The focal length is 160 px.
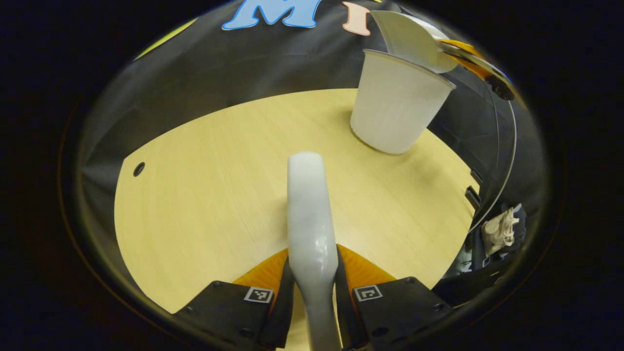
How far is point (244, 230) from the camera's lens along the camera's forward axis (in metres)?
0.21

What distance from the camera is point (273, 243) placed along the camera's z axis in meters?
0.20

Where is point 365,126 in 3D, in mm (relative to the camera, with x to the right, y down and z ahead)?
(123, -132, 323)

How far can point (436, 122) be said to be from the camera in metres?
0.64

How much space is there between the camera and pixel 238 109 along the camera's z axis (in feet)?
1.27

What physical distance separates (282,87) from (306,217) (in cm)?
49.6

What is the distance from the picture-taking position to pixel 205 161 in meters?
0.27

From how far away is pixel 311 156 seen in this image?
15.3 centimetres

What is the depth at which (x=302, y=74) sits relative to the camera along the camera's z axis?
1.345 feet

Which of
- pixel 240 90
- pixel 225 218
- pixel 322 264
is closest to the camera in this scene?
pixel 322 264

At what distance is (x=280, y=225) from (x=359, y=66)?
690 millimetres

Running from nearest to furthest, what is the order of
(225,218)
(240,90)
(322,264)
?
(322,264), (225,218), (240,90)

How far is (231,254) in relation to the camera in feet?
0.61

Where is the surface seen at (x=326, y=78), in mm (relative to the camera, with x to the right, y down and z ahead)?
(55, -422, 469)

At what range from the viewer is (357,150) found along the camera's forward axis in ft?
1.10

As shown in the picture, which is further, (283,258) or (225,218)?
(225,218)

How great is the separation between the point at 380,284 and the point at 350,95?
2.121ft

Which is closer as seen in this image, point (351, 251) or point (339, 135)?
point (351, 251)

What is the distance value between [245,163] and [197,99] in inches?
11.28

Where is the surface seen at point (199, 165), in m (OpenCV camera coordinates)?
(-0.236, -0.031, 0.265)

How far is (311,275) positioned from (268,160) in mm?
244

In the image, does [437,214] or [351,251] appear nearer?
[351,251]

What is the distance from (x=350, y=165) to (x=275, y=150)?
0.16 meters
